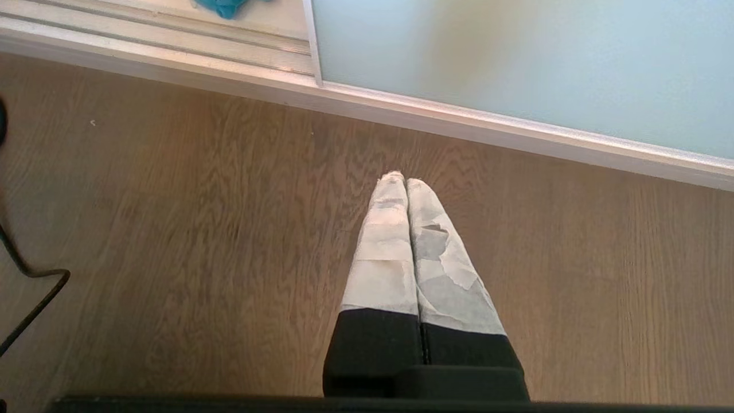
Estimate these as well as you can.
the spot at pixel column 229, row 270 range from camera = 0.660 m
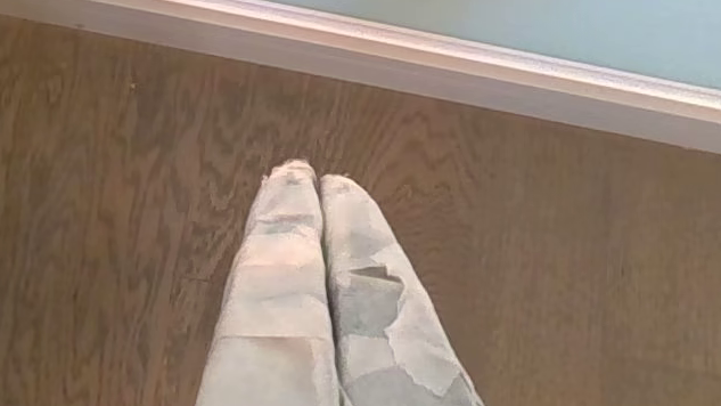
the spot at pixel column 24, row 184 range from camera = 0.661 m
